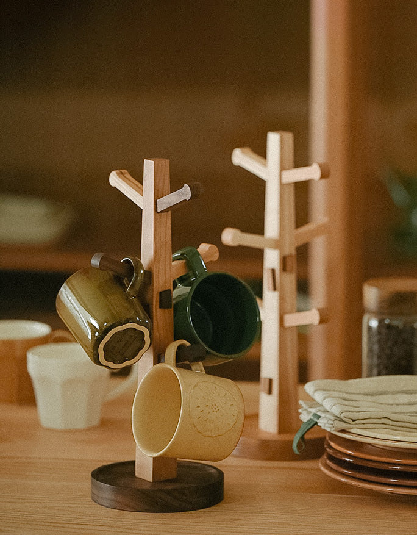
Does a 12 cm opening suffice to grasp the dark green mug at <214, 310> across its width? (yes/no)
Yes

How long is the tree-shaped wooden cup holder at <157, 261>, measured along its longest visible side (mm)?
309 mm

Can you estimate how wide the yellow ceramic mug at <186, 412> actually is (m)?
0.081 m

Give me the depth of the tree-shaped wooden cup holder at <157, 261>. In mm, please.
1021 mm

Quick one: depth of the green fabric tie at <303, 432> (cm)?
108.6 cm

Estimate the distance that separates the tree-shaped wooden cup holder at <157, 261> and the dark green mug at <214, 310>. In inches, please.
3.2 in

